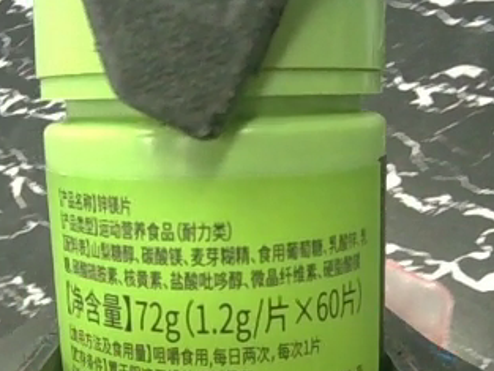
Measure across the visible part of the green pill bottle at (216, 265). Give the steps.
Real size ~ 4.6 cm
Opposite edges: (53, 267), (380, 264)
Apparent size = sqrt((380 - 53)**2 + (267 - 264)**2) = 327 px
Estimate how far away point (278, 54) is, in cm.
8.0
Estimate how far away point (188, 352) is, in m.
0.085
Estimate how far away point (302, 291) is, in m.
0.086
